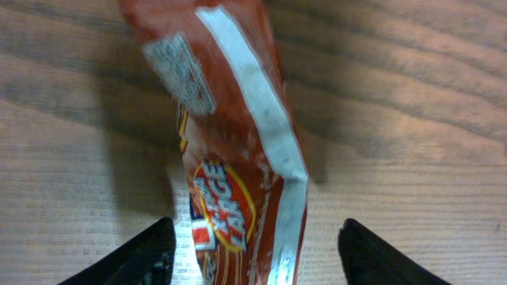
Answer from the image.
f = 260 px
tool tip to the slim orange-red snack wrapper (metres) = 0.011
